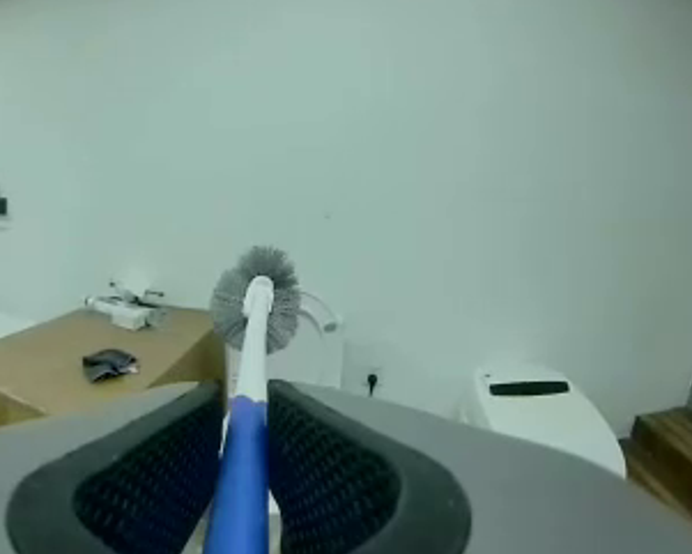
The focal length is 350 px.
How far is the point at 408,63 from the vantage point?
1155 millimetres

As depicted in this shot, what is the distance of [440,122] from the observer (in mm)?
1201

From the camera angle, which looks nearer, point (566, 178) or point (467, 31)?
point (467, 31)

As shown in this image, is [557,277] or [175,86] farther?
[557,277]

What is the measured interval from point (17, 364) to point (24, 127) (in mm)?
1332

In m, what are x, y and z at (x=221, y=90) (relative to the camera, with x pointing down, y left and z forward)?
(-0.723, 0.459, 1.157)

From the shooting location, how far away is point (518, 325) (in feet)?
4.402

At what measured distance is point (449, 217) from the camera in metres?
1.267

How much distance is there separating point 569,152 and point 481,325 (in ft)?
2.366

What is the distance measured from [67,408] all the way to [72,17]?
5.834 feet

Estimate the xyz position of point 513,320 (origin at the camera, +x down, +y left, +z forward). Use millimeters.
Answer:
(174, -638, 1338)

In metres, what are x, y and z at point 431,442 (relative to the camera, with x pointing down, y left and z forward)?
(0.039, -0.021, 0.082)

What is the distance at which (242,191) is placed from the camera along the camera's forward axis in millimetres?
1240

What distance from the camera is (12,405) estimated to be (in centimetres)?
54.2

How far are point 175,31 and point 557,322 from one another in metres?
1.941

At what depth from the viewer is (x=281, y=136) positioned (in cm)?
120.1

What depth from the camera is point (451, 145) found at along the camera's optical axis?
3.994 ft

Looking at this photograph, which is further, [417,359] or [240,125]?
[417,359]

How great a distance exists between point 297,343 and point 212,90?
3.303ft

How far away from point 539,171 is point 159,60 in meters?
1.575

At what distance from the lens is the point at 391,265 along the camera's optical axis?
1.301 m
